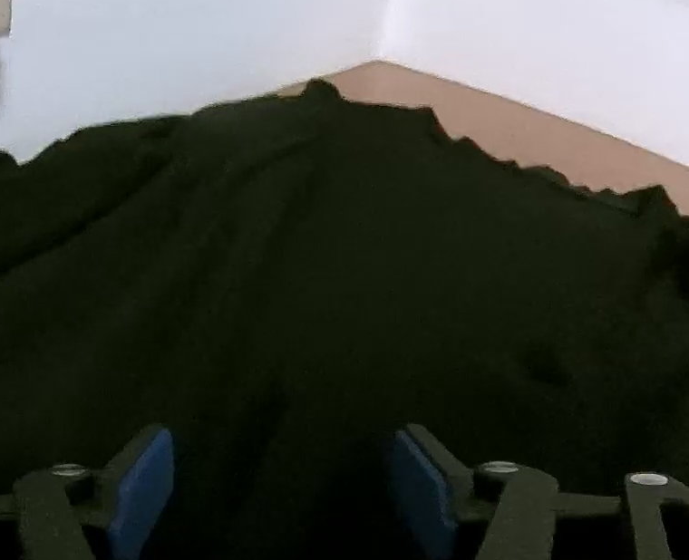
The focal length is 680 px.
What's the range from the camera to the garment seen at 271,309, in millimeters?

The depth is 231 mm.

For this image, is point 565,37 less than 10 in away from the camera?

nope

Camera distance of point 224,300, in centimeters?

Approximately 22.7 cm.

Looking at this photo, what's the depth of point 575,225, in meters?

Maybe 0.369 m.

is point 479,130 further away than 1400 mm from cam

nope

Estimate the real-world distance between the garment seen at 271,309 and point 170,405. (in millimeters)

It's about 62 mm.

